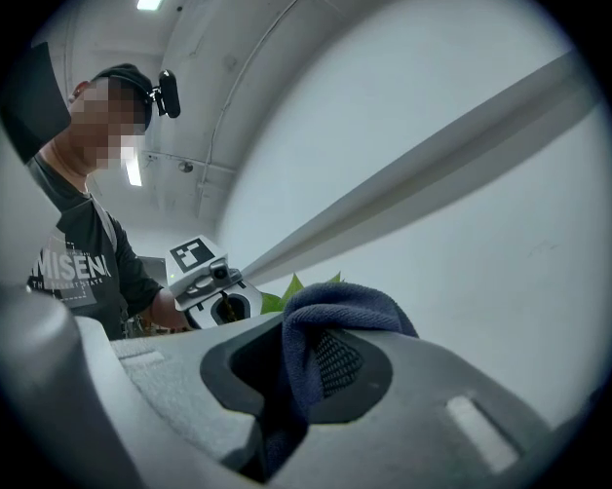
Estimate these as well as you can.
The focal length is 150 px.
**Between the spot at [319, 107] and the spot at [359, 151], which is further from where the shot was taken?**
spot at [319, 107]

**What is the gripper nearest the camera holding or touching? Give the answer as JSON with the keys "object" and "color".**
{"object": "cloth", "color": "dark blue"}

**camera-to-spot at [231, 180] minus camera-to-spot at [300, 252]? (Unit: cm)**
127.4

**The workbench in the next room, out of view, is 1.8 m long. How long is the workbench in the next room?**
1.8 m long

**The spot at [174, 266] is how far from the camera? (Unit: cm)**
15.4

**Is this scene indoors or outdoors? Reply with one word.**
Indoors

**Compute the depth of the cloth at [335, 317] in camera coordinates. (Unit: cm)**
7.7

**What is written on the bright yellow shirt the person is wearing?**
The shirt isn't bright yellow; it is dark, with pale lettering on the chest.

